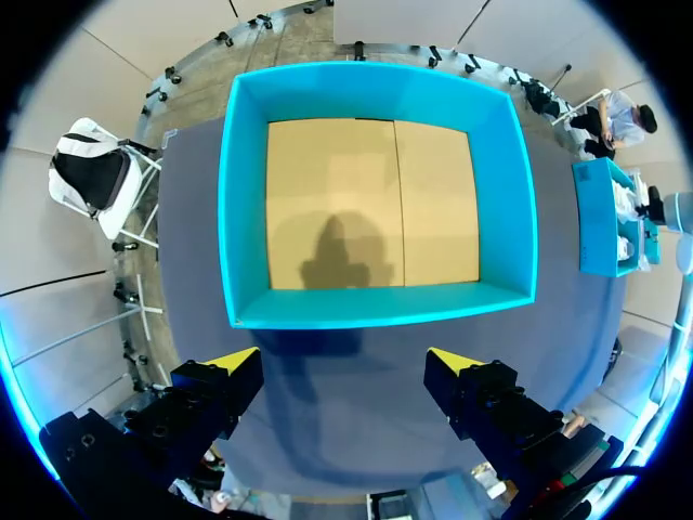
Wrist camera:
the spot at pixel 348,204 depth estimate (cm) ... 33.7
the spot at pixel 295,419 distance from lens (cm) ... 37.9
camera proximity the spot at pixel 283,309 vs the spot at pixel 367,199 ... spot at pixel 283,309
